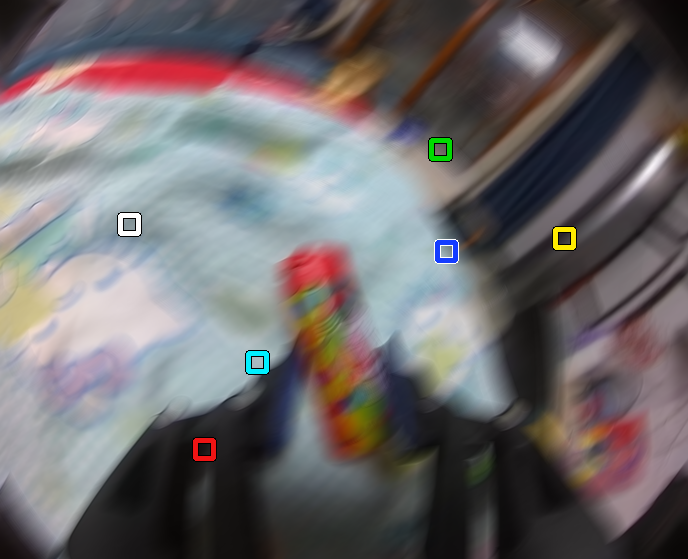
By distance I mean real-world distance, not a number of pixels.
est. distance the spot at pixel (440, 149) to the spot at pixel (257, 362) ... 234.6 cm
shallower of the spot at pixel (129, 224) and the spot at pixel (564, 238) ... the spot at pixel (129, 224)
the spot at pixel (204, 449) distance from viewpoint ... 6.1 cm
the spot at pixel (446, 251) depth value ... 23.0 cm
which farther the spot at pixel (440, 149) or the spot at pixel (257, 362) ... the spot at pixel (440, 149)
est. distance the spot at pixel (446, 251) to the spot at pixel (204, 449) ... 23.3 cm
